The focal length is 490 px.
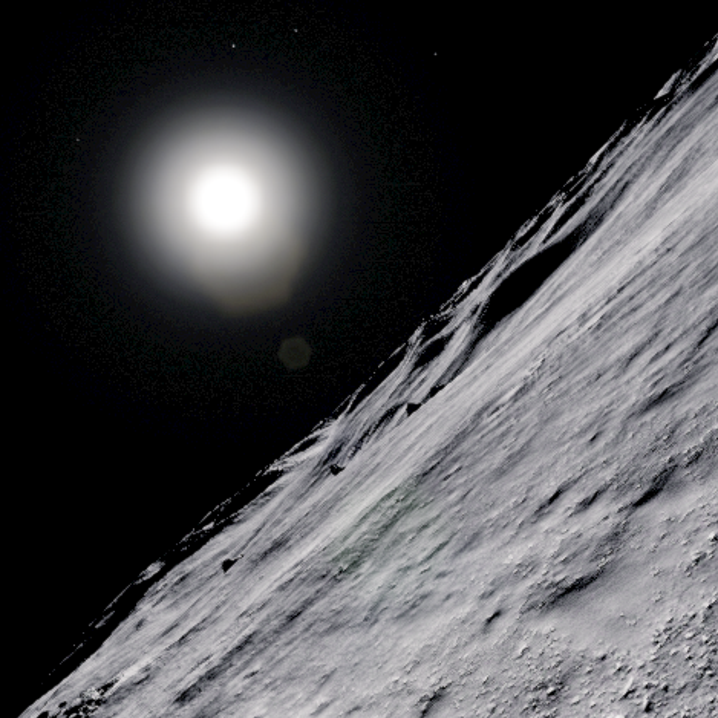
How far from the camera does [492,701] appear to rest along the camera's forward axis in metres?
5.37

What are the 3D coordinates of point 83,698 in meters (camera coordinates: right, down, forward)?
(-21.12, 26.15, 33.91)

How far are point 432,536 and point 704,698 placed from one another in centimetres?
839

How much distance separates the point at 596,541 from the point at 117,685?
1715 inches

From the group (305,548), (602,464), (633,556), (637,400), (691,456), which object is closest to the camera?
(633,556)

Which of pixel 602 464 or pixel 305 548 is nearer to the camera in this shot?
pixel 602 464

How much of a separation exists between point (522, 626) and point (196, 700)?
15.1 metres

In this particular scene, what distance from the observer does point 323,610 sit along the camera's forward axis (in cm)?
1368

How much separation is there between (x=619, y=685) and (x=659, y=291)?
463 inches

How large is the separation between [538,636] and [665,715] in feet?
6.50

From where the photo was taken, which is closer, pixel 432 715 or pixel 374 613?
pixel 432 715

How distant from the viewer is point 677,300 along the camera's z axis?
1192 cm

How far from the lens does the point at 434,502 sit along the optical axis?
14.3 metres

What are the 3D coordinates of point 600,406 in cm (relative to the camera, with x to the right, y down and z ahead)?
(483, 103, 1034)

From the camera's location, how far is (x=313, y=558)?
22.5m

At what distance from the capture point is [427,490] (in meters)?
16.0

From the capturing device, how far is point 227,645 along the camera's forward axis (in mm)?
20521

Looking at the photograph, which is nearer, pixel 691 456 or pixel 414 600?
pixel 691 456

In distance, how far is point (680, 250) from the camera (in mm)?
15428

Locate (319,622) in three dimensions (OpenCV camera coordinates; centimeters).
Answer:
(-113, 733, 1298)

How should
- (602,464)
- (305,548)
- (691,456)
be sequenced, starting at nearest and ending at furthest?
1. (691,456)
2. (602,464)
3. (305,548)

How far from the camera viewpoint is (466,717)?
546cm

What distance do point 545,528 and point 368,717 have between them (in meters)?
3.96
